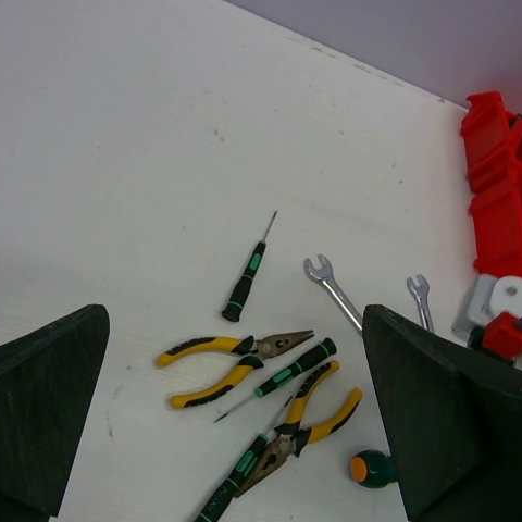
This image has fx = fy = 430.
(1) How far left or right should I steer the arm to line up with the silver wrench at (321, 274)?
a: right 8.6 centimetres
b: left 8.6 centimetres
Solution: a
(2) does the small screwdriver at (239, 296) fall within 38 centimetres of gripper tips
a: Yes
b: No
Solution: a
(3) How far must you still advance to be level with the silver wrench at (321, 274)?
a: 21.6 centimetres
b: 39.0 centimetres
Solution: a
